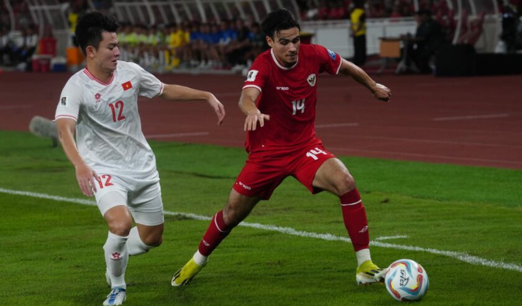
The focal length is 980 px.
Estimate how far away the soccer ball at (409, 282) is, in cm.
621.5
